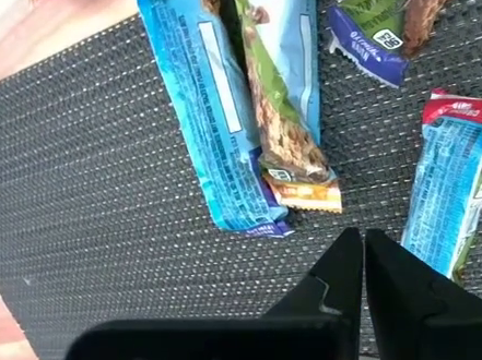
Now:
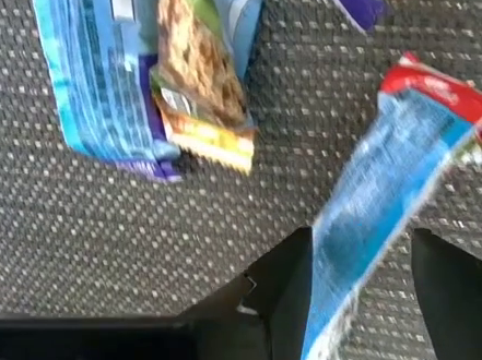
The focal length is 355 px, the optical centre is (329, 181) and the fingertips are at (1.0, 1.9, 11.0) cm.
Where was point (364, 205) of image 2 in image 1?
[434, 212]
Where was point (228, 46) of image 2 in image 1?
[305, 126]
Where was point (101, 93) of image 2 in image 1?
[231, 183]
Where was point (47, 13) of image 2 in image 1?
[193, 142]
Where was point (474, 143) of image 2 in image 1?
out of view
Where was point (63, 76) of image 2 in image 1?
[208, 179]
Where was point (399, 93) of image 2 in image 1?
[435, 121]
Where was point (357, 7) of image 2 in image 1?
[386, 71]
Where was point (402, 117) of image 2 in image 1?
[442, 138]
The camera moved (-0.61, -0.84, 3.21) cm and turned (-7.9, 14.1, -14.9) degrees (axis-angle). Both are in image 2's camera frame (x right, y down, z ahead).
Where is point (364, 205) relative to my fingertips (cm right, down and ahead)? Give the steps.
Same point in image 1: (434, 212)
Lens distortion: small
With the camera's turn undone = (434, 212) rotated by (7.9, -14.1, 14.9) degrees = (340, 177)
Disparity in y = 177 - 205 = -28 px
Pixels from centre = 177 - 181 = -4 px
Depth = (focal length * move down - pixels from centre * move ahead) / disparity = (355 * (-0.84) - (-4) * 3.21) / (-28) = (-298.2 - (-12.84)) / (-28) = -285.36 / (-28) = 10.2 cm
Right of the camera = (x - centre x) * depth / focal length = (364 - 329) * 10.2 / 355 = 1.0 cm
Down from the camera = (y - centre y) * depth / focal length = (205 - 181) * 10.2 / 355 = 0.7 cm
From the fingertips = (right, down, depth) - fingertips = (1.0, 0.7, 10.2) - (1.0, 1.9, 11.0) = (0.0, -1.2, -0.8) cm
Would the fingertips close on that exact spot? maybe
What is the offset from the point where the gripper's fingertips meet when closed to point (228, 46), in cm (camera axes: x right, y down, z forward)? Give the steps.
Same point in image 1: (305, 126)
Lens distortion: small
With the camera's turn undone = (305, 126) rotated by (7.9, -14.1, 14.9) degrees = (236, 54)
Disparity in x = 236 - 228 = 8 px, too small to triangulate
Depth by eye ~ 9.9 cm
Right of the camera = (x - centre x) * depth / focal length = (228 - 329) * 9.9 / 355 = -2.8 cm
Down from the camera = (y - centre y) * depth / focal length = (46 - 181) * 9.9 / 355 = -3.8 cm
From the fingertips = (right, down, depth) - fingertips = (-2.8, -3.8, 9.9) - (1.0, 1.9, 11.0) = (-3.8, -5.7, -1.1) cm
Would the fingertips close on that exact spot? no
